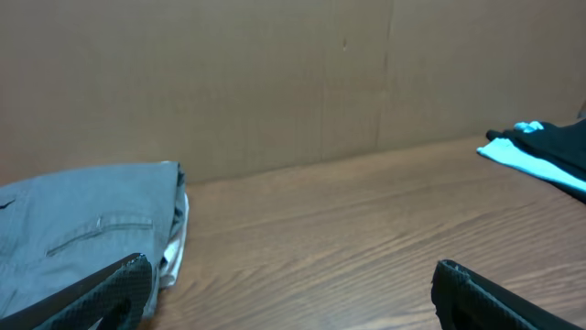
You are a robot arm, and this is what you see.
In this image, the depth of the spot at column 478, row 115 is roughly 76.3 cm.
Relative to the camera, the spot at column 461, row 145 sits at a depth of 72.8 cm.
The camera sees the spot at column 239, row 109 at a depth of 56.9 cm.
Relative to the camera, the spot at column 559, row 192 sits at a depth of 55.7 cm.
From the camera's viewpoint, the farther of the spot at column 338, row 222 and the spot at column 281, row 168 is the spot at column 281, row 168.
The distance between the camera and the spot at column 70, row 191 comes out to 42.1 cm.
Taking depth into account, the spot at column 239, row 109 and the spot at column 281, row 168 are 16.5 cm apart.
